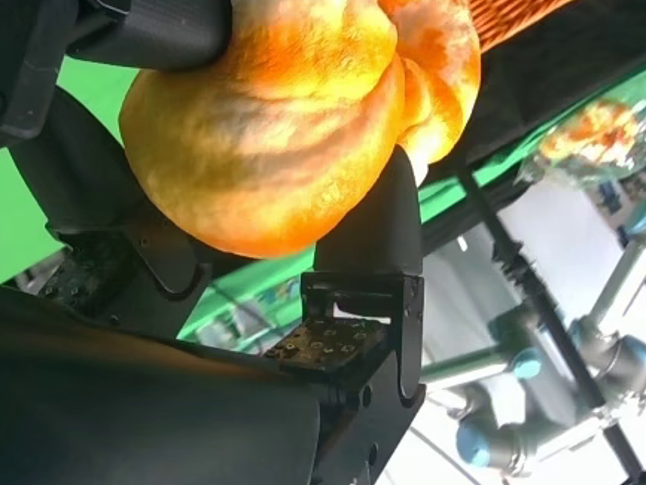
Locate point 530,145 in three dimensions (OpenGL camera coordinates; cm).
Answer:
(35.0, 16.4, -96.5)

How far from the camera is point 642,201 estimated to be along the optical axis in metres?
1.367

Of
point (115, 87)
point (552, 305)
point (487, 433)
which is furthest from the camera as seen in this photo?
point (487, 433)

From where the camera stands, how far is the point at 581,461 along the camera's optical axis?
5.911 feet

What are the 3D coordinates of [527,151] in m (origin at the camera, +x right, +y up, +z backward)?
(0.352, 0.158, -0.987)

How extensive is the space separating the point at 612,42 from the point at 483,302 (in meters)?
0.923

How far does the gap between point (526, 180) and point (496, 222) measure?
1.035ft

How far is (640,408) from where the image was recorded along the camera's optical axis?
1.584 m

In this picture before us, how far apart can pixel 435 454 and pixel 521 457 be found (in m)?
0.399

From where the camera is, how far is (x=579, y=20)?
89.1 cm

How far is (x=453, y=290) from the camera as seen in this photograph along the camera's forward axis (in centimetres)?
173.3

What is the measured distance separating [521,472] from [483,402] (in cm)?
21.2

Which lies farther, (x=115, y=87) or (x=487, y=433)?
(x=487, y=433)

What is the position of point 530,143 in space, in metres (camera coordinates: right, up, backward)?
(0.346, 0.165, -0.956)

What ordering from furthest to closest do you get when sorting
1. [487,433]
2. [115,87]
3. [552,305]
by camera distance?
[487,433], [552,305], [115,87]

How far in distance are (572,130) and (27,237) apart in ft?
2.643

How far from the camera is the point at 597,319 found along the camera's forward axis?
1584 millimetres

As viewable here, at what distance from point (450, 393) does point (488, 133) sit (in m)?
0.990

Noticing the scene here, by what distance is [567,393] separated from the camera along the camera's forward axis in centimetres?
162.5

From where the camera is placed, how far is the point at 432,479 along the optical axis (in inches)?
75.65

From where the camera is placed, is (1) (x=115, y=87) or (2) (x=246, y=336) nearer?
(1) (x=115, y=87)

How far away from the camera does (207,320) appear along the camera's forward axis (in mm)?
880
